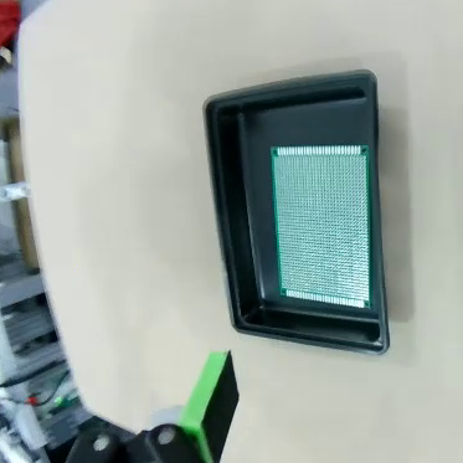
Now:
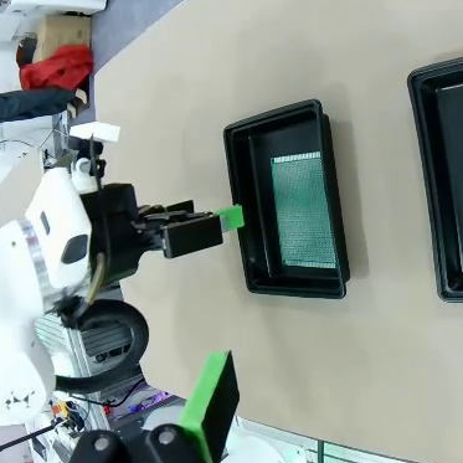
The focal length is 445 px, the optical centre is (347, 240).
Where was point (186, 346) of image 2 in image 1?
[136, 376]
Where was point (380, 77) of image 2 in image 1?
[460, 51]
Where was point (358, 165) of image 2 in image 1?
[413, 171]
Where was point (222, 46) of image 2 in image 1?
out of view
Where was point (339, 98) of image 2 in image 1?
[391, 73]
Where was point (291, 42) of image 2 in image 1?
out of view
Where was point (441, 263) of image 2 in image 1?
out of view
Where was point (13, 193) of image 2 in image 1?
out of view
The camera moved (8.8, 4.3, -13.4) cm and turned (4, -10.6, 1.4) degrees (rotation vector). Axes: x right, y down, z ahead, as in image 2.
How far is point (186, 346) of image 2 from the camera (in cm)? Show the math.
Match in image 1: (136, 376)
Lens distortion: too large to triangulate
Depth by eye ≈ 64.7 cm
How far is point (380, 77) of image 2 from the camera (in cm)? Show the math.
Match in image 1: (460, 51)
Lens distortion: too large to triangulate
Depth by eye ≈ 38.7 cm
